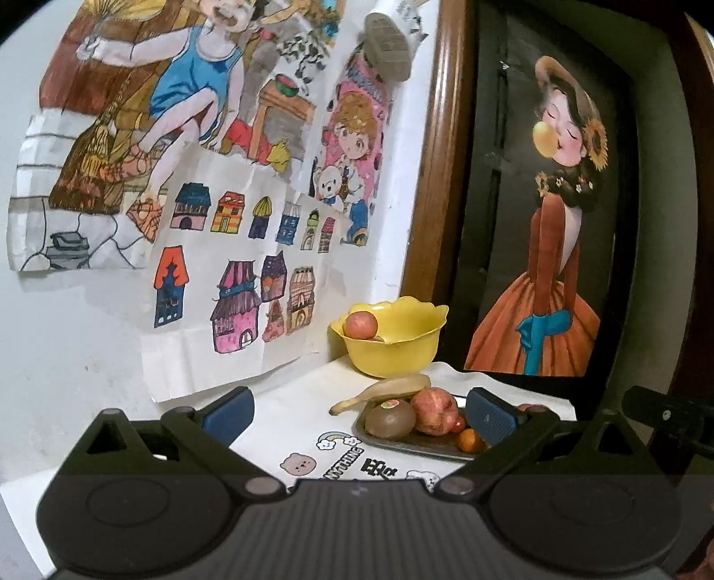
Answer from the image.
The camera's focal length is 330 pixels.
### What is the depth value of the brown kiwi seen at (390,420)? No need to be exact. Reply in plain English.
Relative to the camera, the brown kiwi seen at (390,420) sits at a depth of 378 millimeters.

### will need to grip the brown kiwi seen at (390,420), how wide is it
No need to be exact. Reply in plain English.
The width of the brown kiwi seen at (390,420) is 62 millimeters.

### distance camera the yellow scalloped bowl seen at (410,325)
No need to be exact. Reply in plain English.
The yellow scalloped bowl seen at (410,325) is at a depth of 708 millimeters.

